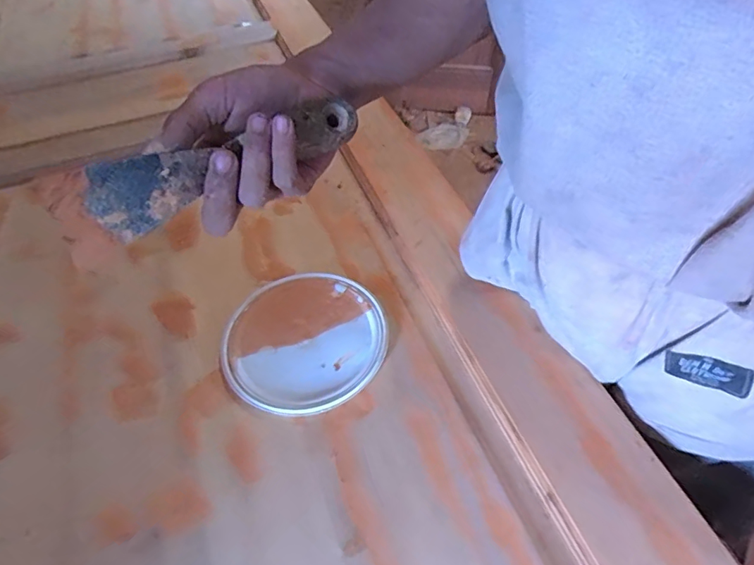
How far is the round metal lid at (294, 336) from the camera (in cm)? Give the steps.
Opposite edges: (220, 347), (388, 346)
Actual size across the line of sight: about 18.3 cm
Apparent size = sqrt((388 - 220)^2 + (347 - 346)^2) = 168 px
Focal length: about 490 px
Depth = focal length * actual size / apparent size = 490 * 18.3 / 168 = 53.4 cm
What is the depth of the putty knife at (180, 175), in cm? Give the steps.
Opposite edges: (83, 205), (356, 129)
Actual size across the line of sight: about 16.8 cm
Apparent size = sqrt((356 - 83)^2 + (205 - 129)^2) = 283 px
Depth = focal length * actual size / apparent size = 490 * 16.8 / 283 = 29.1 cm
